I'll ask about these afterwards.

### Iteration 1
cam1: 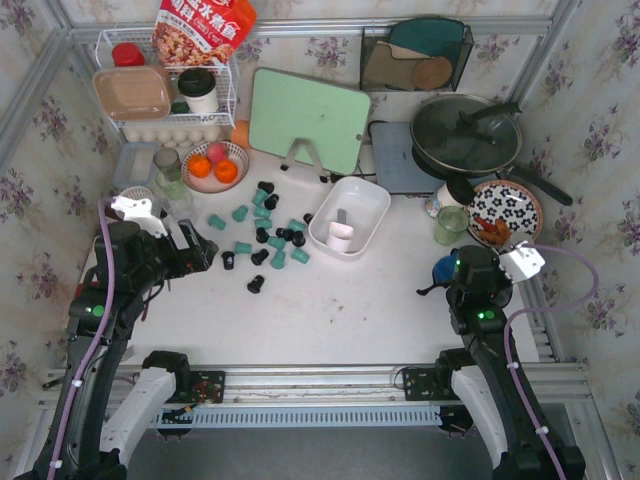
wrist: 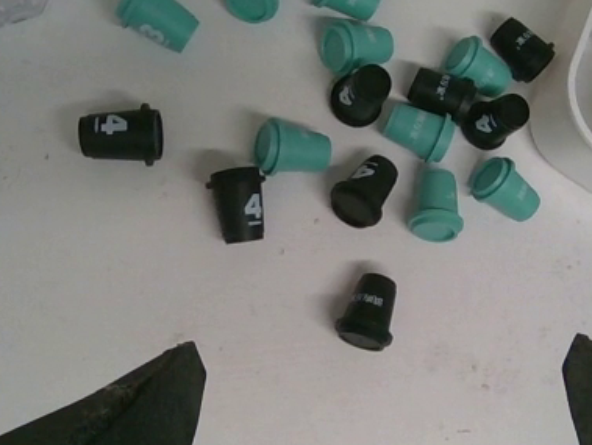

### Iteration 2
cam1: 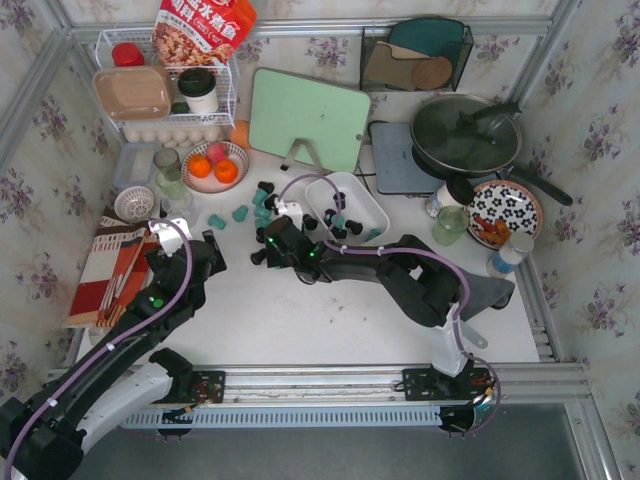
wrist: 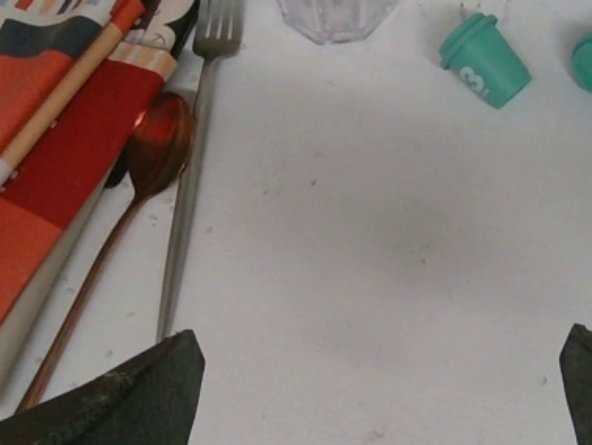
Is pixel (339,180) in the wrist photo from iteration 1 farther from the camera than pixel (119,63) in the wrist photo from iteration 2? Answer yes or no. Yes.
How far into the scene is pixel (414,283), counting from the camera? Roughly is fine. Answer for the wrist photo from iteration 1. 0.41 m.
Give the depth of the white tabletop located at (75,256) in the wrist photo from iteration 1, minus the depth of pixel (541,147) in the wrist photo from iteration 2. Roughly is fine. 0.05 m.
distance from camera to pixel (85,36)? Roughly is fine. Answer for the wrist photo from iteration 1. 0.40 m.
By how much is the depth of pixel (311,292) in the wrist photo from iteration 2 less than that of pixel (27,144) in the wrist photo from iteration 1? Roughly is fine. 0.07 m.
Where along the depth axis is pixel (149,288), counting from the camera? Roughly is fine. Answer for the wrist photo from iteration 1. 0.37 m.
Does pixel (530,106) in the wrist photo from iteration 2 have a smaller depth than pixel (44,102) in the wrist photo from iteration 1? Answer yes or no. Yes.
